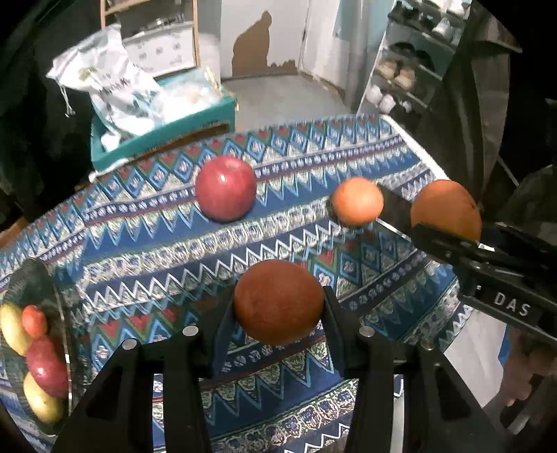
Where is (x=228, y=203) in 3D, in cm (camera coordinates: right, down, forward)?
(-4.9, -3.2, 20.9)

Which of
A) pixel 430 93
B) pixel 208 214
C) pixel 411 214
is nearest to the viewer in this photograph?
pixel 411 214

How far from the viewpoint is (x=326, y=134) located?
0.330 meters

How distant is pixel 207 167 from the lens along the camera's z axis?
207 mm

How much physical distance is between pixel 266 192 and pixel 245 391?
9.13 inches

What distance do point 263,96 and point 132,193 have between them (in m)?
1.231

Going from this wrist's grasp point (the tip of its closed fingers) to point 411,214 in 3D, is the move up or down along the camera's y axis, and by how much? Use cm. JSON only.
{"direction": "up", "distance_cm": 5.1}

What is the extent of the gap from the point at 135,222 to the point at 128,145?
0.234m

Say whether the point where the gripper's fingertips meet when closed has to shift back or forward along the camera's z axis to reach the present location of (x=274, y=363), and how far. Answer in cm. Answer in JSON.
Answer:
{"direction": "forward", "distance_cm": 4.3}

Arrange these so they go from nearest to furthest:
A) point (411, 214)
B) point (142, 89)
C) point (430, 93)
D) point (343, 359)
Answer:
point (343, 359) → point (411, 214) → point (142, 89) → point (430, 93)

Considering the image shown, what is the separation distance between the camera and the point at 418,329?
0.603 feet

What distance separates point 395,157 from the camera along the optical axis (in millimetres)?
345

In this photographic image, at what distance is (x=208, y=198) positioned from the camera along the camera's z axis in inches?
8.05

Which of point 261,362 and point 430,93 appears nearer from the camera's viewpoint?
point 261,362

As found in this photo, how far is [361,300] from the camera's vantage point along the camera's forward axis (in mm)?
216

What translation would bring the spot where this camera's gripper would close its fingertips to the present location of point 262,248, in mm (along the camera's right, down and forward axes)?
(-16, -20, 108)

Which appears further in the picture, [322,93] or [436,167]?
[322,93]

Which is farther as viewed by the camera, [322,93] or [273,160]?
[322,93]

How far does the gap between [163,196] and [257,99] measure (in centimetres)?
116.2

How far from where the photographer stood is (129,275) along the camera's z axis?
18.1 centimetres

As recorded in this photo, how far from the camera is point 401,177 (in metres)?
0.322

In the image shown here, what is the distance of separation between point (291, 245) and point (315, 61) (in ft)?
5.715

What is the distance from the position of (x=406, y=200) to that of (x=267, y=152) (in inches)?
8.92

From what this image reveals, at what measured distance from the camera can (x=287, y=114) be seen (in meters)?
1.037

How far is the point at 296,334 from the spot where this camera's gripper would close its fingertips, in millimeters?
40

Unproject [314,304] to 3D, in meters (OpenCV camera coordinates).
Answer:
(0.017, 0.033, 0.097)

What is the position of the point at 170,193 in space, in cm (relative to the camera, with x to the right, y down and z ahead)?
(-13.8, -5.3, 24.7)
